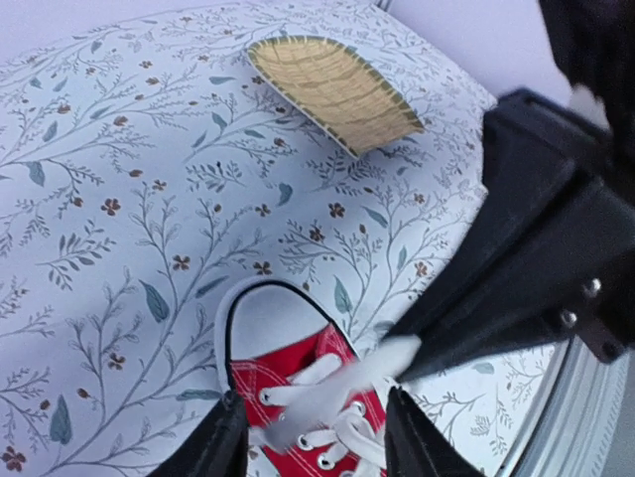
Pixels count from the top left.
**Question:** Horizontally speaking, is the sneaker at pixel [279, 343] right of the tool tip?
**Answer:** No.

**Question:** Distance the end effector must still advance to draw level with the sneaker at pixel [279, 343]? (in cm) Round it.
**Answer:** 8

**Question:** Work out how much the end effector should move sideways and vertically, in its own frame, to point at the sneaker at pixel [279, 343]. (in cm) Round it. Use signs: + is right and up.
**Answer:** [-2, -5]

